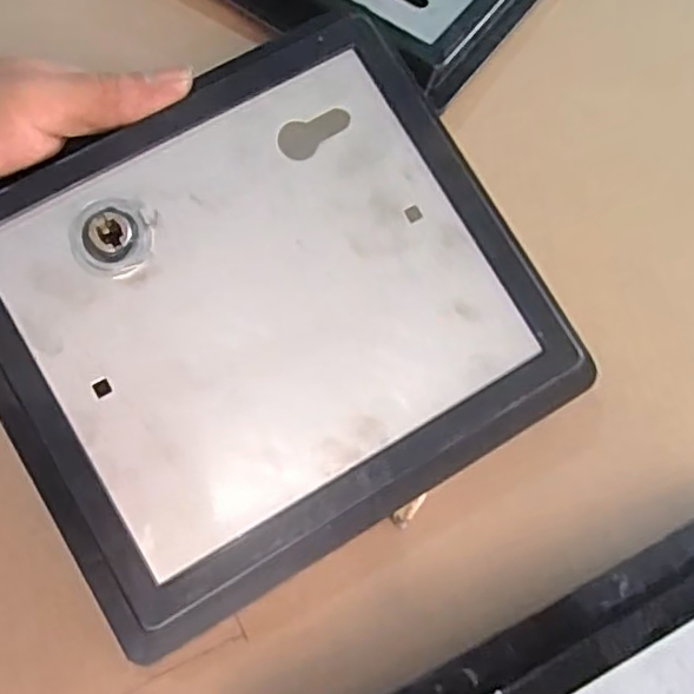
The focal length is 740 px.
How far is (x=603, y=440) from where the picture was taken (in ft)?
1.098

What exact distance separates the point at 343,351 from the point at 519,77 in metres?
0.209

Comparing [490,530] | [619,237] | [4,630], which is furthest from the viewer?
[619,237]

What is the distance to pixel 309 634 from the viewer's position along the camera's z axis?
284 mm

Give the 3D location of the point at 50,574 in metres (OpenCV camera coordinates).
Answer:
(-0.117, 0.090, 0.280)

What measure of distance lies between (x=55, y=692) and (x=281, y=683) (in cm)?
8.3

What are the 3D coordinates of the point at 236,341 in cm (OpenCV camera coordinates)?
(-4.3, -0.2, 28.1)

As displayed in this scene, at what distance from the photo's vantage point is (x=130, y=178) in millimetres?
277

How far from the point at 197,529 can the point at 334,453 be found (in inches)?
2.28

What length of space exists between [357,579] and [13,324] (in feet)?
0.538

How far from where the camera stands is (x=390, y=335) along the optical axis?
29.7cm

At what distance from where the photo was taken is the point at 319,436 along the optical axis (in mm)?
282

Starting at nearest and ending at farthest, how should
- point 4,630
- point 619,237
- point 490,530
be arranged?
point 4,630
point 490,530
point 619,237

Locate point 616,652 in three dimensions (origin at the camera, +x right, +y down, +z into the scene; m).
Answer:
(0.088, 0.101, 0.266)

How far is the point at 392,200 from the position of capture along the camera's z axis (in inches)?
11.92

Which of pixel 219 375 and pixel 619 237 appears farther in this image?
pixel 619 237

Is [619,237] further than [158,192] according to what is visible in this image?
Yes

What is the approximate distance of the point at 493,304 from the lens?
30.7 centimetres

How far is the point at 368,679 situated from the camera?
0.281 metres

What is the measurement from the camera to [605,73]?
1.412 feet

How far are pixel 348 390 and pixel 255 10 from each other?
23.8 cm

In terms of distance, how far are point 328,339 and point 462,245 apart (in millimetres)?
68

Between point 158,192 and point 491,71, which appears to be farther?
point 491,71
